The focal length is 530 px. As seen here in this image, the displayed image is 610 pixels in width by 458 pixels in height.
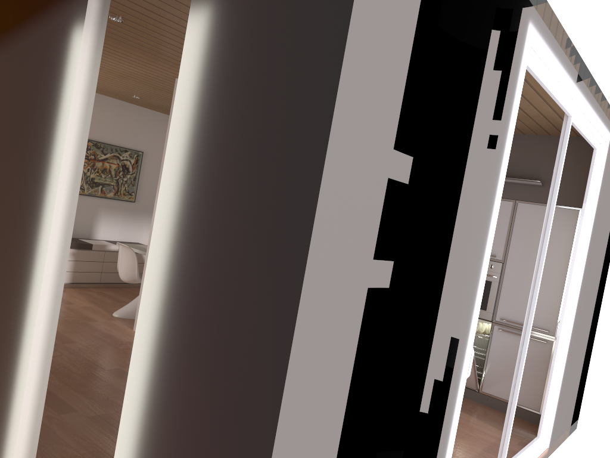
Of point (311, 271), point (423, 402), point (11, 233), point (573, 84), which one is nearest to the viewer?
point (311, 271)

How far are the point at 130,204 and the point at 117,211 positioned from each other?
0.25m

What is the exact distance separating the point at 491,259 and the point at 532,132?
1.29m

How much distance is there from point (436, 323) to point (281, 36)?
1.29m

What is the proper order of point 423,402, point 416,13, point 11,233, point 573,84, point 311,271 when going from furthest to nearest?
point 573,84, point 11,233, point 423,402, point 416,13, point 311,271

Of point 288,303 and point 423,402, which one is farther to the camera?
point 423,402

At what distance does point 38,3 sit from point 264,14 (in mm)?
1584

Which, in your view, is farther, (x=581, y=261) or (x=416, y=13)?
(x=581, y=261)

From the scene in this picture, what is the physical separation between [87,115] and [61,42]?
0.37 metres

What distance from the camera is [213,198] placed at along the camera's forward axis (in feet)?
5.51

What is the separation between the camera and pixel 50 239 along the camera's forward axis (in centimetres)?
232

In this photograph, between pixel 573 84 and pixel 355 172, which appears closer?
pixel 355 172

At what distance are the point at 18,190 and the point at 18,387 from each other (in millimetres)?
915

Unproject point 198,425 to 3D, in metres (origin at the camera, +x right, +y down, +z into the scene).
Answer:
(-0.33, 0.61, 1.64)

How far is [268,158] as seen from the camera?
1.55m

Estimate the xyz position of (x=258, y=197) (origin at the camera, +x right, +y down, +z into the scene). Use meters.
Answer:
(-0.14, -0.09, 1.56)

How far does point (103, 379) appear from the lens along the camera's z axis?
4.14 metres

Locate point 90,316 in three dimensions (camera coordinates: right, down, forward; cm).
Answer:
(-239, 97, 588)

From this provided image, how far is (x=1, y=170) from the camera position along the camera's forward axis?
2679mm

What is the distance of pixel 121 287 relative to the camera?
303 inches

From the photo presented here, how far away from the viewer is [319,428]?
1.61 metres

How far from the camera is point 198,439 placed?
5.36 ft

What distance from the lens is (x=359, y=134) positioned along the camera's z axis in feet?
5.00
